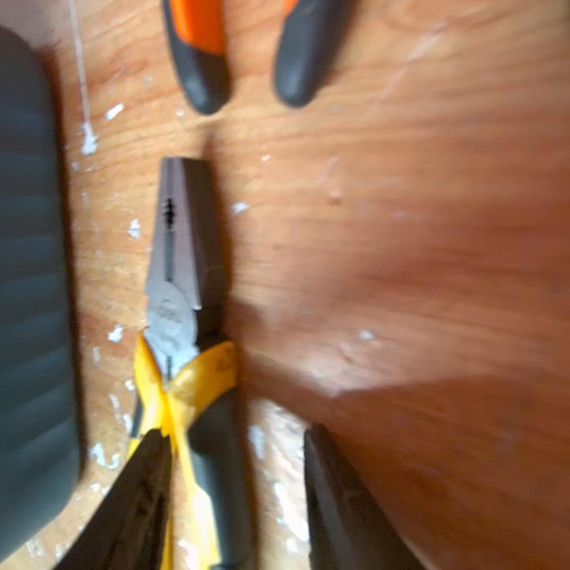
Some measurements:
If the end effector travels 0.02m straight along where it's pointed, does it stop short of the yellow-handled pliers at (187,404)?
No
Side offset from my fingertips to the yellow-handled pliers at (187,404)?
0.6in to the left
